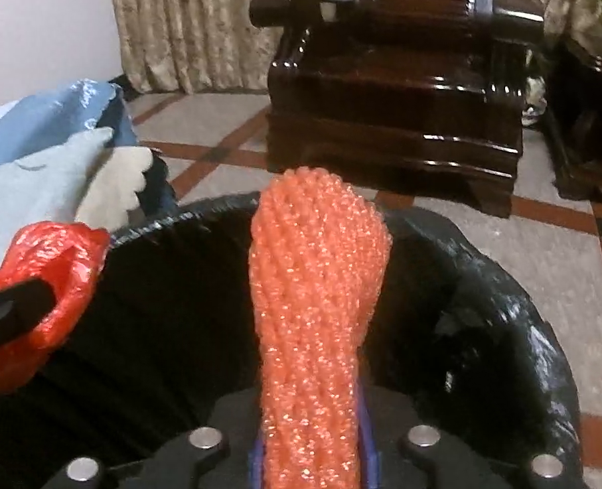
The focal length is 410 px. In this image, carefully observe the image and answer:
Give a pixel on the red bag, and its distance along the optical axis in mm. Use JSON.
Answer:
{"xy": [60, 267], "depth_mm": 139}

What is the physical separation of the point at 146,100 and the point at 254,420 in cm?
256.9

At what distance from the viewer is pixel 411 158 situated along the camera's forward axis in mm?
1146

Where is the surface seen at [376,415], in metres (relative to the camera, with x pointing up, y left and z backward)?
(-0.040, -0.017, -0.088)

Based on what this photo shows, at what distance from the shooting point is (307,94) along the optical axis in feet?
3.856

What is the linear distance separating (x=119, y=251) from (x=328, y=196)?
0.654 feet

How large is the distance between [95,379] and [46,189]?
0.214 metres

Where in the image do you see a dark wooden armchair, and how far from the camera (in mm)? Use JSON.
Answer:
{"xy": [397, 68], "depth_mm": 1164}

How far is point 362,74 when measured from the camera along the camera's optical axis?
110.4 cm

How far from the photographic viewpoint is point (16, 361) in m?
0.126

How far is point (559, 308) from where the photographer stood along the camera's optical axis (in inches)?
32.11

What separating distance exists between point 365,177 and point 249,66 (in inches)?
47.21

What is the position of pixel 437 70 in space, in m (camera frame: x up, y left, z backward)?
(0.539, -0.415, -1.129)

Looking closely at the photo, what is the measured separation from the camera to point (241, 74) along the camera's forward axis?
2.147 metres

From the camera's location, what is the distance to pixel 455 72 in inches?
43.76

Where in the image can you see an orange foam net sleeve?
[312,334]

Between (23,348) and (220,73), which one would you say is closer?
(23,348)

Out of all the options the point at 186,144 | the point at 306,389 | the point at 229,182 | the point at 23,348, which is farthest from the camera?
the point at 186,144

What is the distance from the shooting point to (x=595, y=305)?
0.802 metres

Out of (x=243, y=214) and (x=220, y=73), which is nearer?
(x=243, y=214)
